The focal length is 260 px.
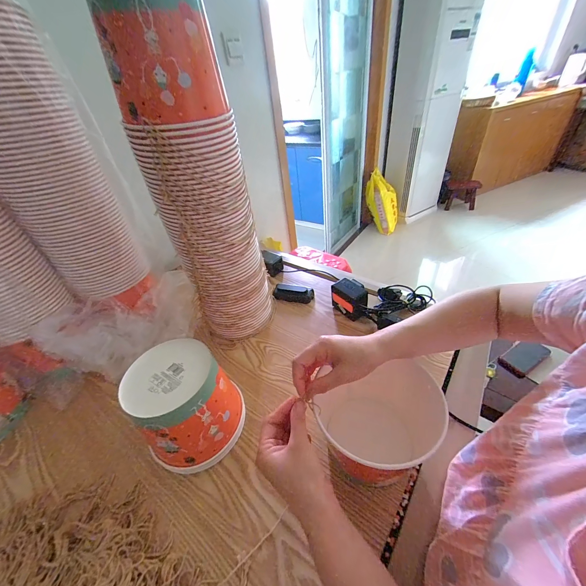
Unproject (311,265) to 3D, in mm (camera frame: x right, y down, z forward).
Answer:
(59, -88, 843)

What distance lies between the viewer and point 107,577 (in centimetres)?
30.4

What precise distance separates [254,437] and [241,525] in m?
0.112

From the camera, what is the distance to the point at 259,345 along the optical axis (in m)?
0.590

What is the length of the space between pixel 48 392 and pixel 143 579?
411mm

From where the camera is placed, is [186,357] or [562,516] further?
[186,357]

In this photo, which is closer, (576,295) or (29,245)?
(576,295)

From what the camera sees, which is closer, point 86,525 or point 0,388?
point 86,525

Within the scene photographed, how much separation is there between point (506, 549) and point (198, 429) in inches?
13.59

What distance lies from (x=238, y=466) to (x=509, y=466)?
347 millimetres

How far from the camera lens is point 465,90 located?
81.44 inches

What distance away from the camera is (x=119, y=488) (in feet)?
1.306

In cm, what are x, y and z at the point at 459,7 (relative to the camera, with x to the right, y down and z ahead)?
(94.4, -162.0, 150.0)

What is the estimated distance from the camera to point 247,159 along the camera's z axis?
131.6 centimetres

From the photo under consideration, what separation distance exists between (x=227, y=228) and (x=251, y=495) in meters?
0.411

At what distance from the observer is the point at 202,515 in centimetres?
36.7

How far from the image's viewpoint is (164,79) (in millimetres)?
323

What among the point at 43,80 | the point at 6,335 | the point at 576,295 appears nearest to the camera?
the point at 576,295

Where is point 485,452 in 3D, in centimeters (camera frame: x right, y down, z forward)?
(22.3, 18.4, 30.5)

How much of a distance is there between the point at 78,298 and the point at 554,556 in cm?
73.5

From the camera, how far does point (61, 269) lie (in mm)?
517

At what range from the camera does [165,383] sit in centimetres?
37.6

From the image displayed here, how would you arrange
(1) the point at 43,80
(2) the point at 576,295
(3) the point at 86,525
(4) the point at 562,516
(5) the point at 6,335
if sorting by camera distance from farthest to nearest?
1. (5) the point at 6,335
2. (1) the point at 43,80
3. (3) the point at 86,525
4. (2) the point at 576,295
5. (4) the point at 562,516
